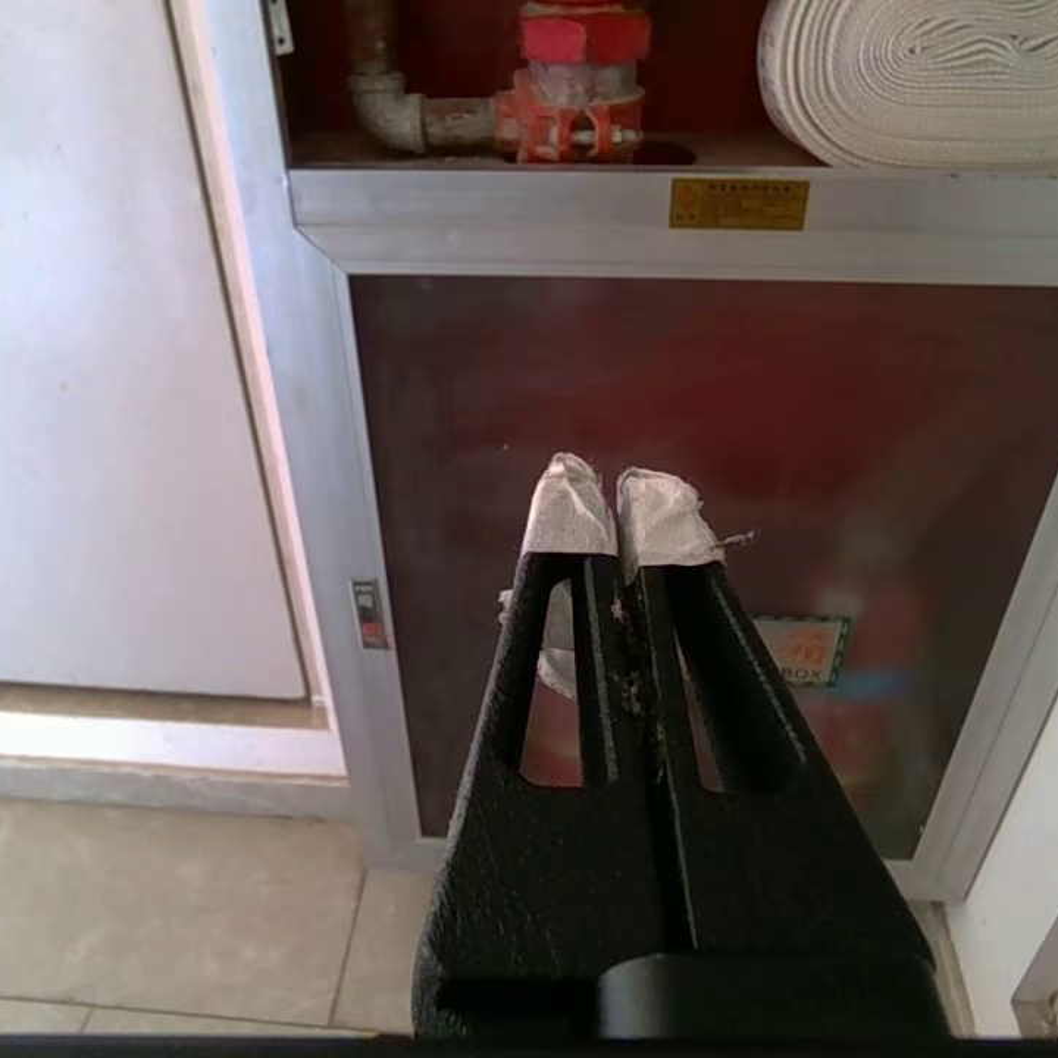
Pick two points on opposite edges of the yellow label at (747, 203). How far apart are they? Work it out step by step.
True size ≈ 9.2 cm
Edge pixels: (670, 202), (805, 205)
Apparent size = √((805 − 670)² + (205 − 202)²) = 135 px
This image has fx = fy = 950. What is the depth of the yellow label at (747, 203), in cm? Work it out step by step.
Distance from the camera = focal length × true size / apparent size = 950 × 9.2 / 135 = 64.7 cm
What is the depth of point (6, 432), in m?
1.085
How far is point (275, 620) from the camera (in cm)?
123.5
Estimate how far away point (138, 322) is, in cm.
98.6
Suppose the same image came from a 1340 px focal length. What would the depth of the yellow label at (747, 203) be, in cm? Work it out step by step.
Distance from the camera = focal length × true size / apparent size = 1340 × 9.2 / 135 = 91.3 cm
